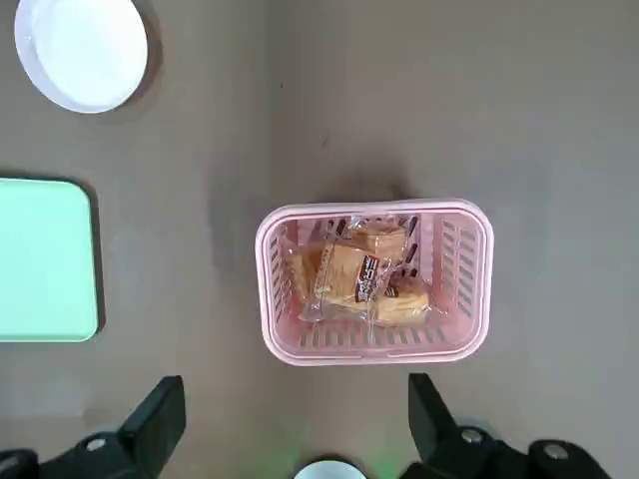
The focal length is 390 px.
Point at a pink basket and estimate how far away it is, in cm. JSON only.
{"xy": [451, 235], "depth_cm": 52.6}
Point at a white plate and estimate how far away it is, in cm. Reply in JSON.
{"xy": [83, 52], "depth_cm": 55.0}
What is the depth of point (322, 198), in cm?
58.7
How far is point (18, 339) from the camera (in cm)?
65.8
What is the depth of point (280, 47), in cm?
54.1
